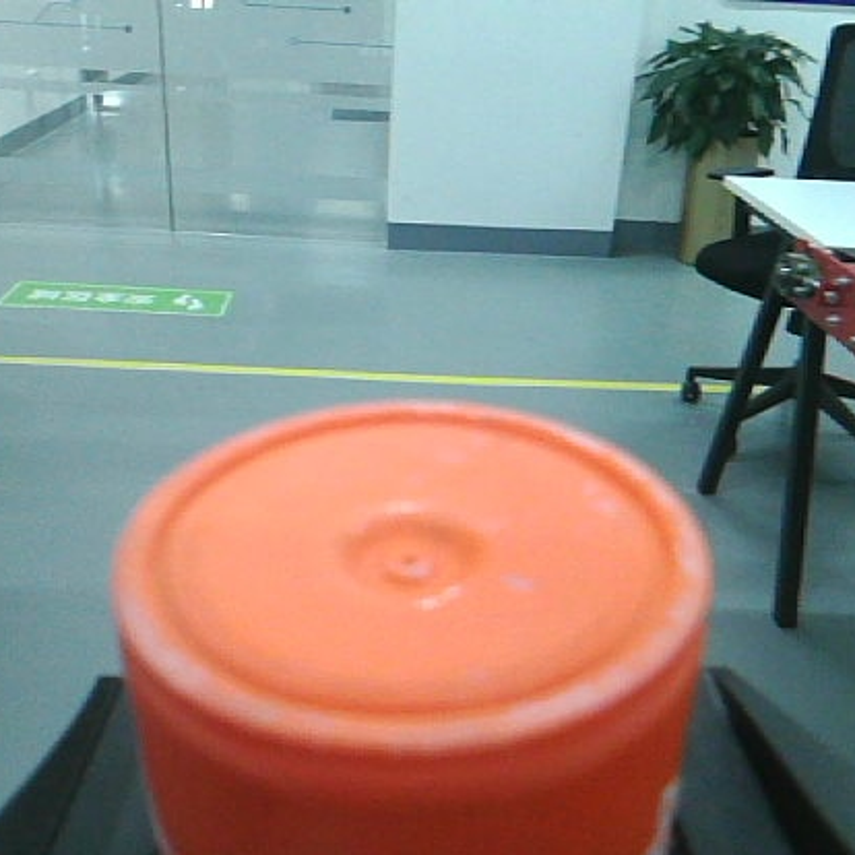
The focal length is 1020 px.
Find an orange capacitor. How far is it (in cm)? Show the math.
Pixel: (412, 620)
Edges: (133, 697), (692, 697)
Apparent span = 692 - 133 = 559 px
Actual span: about 4.2 cm
Depth = focal length * actual span / apparent span = 1020 * 4.2 / 559 = 7.7 cm
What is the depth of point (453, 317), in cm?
365.1
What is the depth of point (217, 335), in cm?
336.3
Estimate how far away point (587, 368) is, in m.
3.223
